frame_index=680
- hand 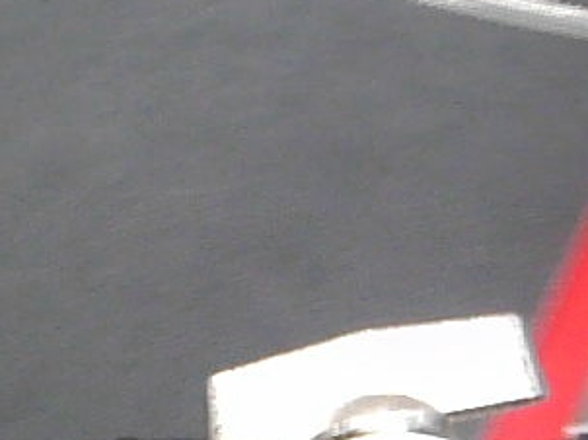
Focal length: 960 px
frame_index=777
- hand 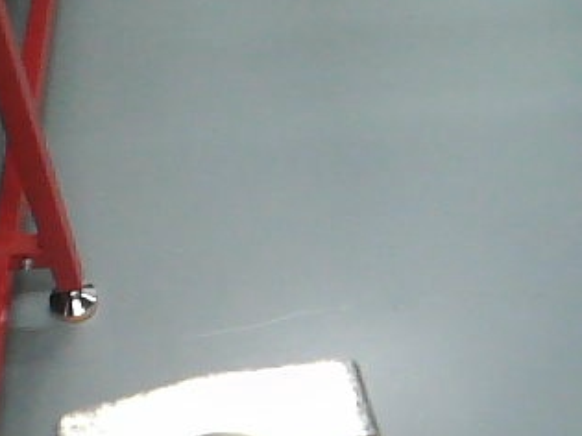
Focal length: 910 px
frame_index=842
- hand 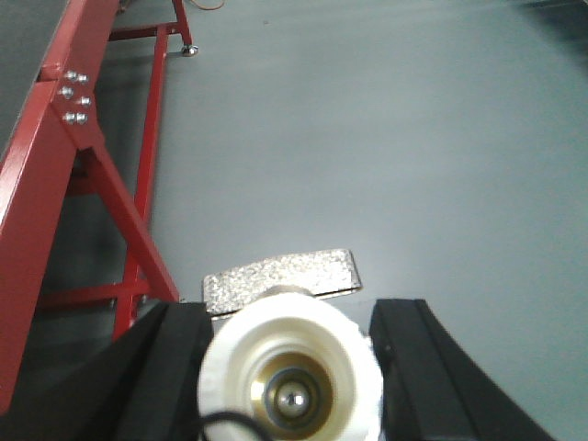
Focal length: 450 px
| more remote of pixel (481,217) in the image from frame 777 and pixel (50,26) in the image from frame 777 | pixel (50,26) in the image from frame 777 |
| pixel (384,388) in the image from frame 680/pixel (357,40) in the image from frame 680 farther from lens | pixel (357,40) in the image from frame 680 |
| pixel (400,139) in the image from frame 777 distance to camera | 1702 millimetres |
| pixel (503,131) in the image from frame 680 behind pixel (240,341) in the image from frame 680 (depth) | 92 millimetres |
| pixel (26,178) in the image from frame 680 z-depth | 581 millimetres |
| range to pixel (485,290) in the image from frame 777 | 1463 millimetres |
